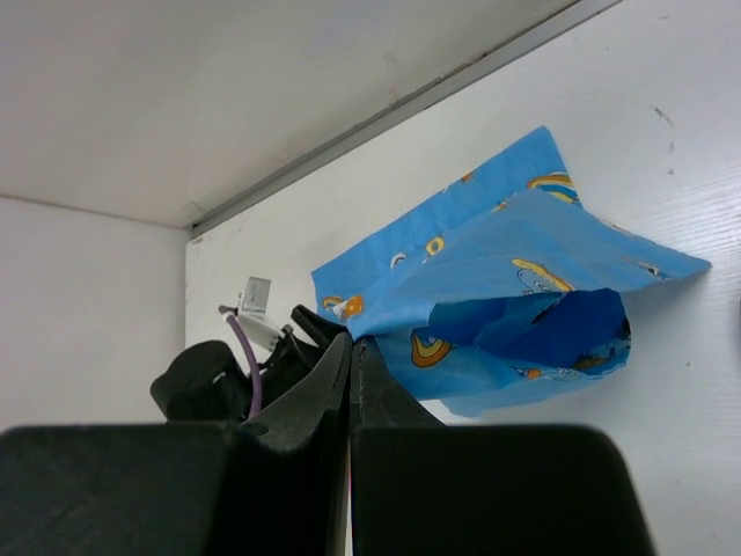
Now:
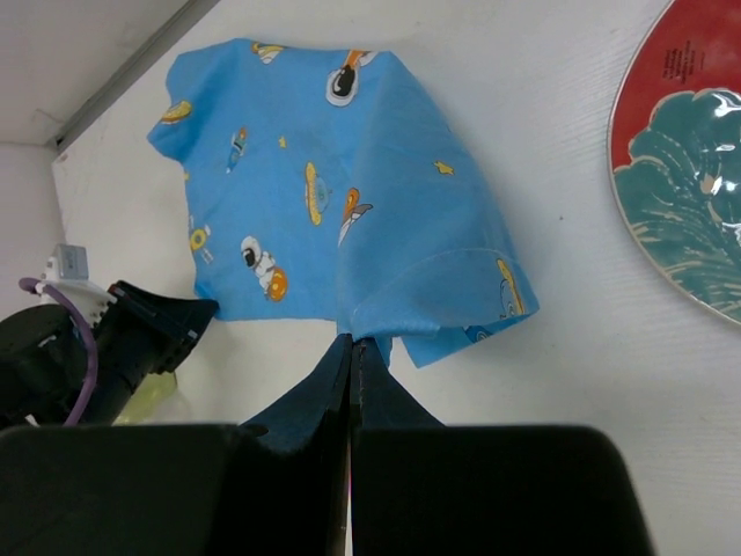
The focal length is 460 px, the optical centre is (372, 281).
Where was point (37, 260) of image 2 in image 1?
[158, 325]
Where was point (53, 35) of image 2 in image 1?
[229, 151]
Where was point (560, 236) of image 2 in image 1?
[687, 378]
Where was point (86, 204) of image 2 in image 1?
[212, 282]
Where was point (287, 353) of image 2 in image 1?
hidden
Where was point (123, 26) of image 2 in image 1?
[283, 147]
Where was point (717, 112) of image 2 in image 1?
out of view
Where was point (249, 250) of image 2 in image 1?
hidden
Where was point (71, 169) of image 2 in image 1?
[203, 251]
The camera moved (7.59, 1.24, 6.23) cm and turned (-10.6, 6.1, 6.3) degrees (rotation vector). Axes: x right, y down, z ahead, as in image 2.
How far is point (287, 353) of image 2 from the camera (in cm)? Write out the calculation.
Same point in image 1: hidden, so can't triangulate
Depth by eye ≈ 48.3 cm
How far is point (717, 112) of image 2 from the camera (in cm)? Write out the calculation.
Same point in image 1: out of view, so can't triangulate
Depth by eye ≈ 24.3 cm
